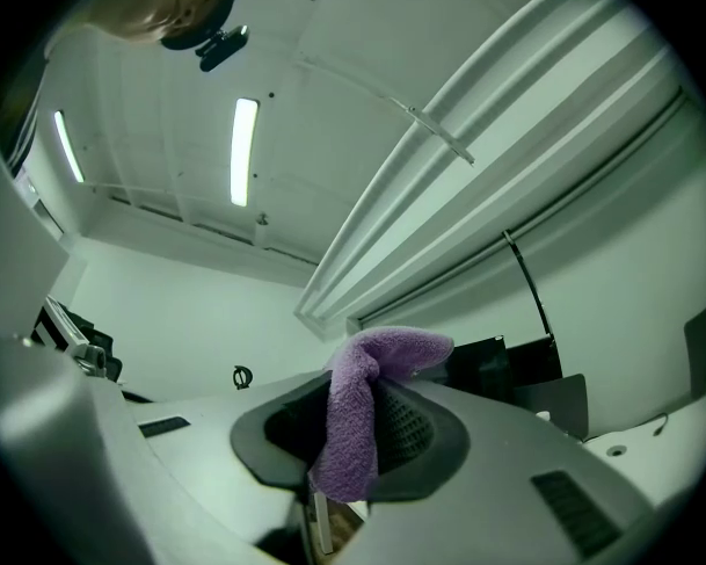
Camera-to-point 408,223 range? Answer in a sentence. It's 1.2 m away.
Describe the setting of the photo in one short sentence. It is an indoor room with pale walls, a white ceiling and long strip lights.
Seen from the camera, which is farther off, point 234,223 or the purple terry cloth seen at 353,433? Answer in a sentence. That's point 234,223.
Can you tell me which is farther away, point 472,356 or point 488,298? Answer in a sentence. Point 488,298, it's more distant.
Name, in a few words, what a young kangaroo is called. A joey
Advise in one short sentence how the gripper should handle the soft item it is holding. Keep a steady grip on a thick fold of the cloth so it doesn't slip out.
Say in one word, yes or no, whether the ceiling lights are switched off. No
